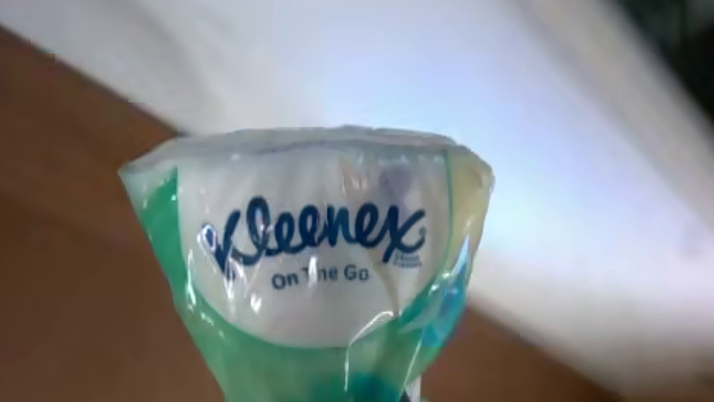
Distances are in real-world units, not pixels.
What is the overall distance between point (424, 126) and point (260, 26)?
17.7 cm

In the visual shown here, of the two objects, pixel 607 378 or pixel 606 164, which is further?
pixel 607 378

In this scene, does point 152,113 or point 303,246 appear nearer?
point 303,246

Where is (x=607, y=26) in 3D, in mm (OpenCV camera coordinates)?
(176, -122, 368)

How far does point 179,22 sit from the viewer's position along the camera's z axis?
0.43m

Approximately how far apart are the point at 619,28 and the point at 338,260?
1.219ft

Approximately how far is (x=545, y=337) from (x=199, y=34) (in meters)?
0.75

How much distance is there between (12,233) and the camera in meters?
0.42

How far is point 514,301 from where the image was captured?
78.6cm

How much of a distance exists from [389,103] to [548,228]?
26.5 cm

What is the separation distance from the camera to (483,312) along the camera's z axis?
2.775 feet

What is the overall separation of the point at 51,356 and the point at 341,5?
1.274 feet

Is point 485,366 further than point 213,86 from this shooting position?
Yes

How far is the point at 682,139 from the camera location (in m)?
0.45

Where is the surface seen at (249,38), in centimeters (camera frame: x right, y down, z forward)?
(-9.4, -14.1, 43.6)

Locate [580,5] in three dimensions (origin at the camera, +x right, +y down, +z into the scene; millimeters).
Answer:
(153, -134, 357)

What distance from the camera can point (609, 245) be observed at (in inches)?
23.67

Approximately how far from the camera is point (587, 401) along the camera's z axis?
0.99m

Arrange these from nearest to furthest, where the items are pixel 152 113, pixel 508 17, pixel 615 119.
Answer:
pixel 508 17
pixel 615 119
pixel 152 113

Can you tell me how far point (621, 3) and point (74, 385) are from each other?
1.745 ft

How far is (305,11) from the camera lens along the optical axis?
40.3 cm

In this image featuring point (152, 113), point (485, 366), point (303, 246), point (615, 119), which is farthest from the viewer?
point (485, 366)

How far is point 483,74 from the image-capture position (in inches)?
16.64
